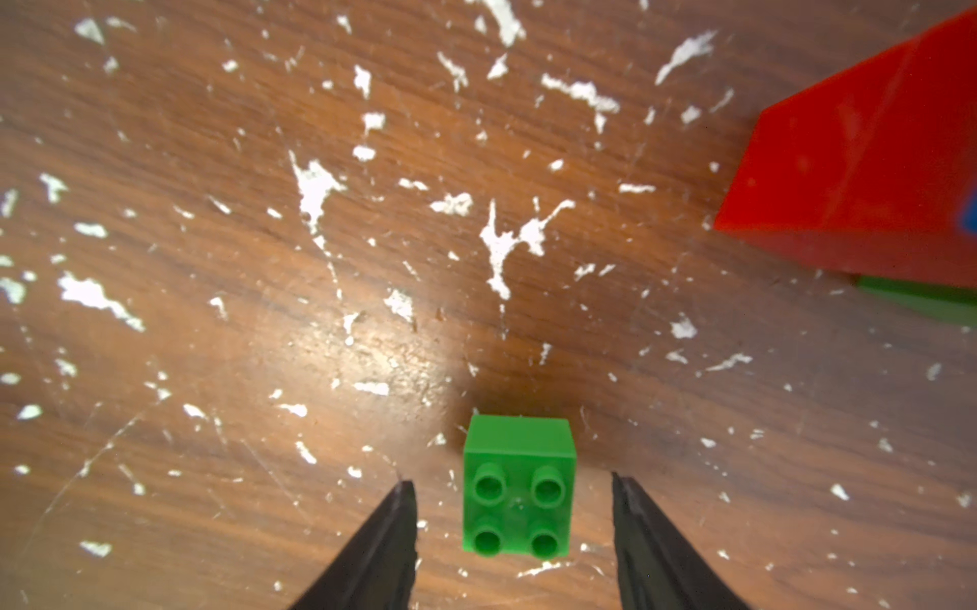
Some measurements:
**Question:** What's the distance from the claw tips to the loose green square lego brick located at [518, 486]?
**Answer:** 0.2 inches

